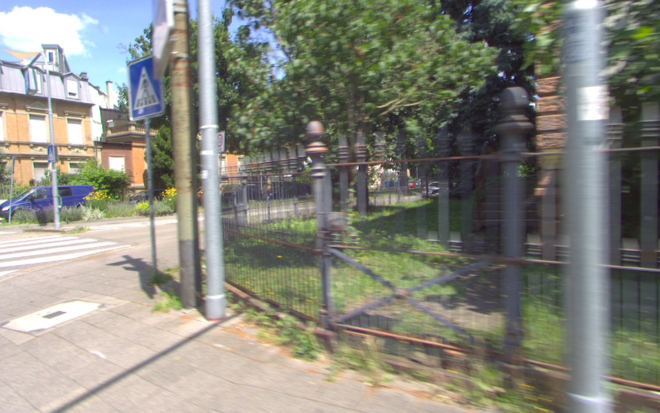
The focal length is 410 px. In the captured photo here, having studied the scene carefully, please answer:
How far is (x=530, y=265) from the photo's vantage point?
5081mm

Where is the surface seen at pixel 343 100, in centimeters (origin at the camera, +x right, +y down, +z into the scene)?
(15, -120, 480)

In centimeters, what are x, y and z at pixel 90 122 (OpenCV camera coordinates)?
(-1883, -630, 3091)

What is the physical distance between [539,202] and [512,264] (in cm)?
469

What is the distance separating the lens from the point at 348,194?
5330 millimetres

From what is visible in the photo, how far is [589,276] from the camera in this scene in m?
4.40

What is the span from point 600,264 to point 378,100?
334 cm

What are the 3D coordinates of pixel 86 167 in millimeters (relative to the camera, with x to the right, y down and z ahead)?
(-18266, -2776, 29642)

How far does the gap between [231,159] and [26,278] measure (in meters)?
5.07

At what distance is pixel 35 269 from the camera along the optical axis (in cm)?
754

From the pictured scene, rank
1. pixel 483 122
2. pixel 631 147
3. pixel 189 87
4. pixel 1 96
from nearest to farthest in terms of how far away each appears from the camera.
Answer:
pixel 631 147
pixel 189 87
pixel 483 122
pixel 1 96

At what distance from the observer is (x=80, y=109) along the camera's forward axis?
3030 centimetres

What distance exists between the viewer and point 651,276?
4.23 metres

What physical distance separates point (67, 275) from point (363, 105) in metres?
5.49

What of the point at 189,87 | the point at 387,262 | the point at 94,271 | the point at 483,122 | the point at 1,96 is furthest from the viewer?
the point at 1,96

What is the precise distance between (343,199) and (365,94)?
139 cm

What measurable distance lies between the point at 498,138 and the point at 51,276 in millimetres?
14987

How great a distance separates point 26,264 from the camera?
312 inches

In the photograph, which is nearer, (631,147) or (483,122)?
(631,147)

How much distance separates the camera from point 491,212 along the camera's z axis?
9470mm

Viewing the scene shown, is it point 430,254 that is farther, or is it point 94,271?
point 94,271

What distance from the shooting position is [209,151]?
390 cm

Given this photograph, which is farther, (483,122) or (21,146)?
(21,146)
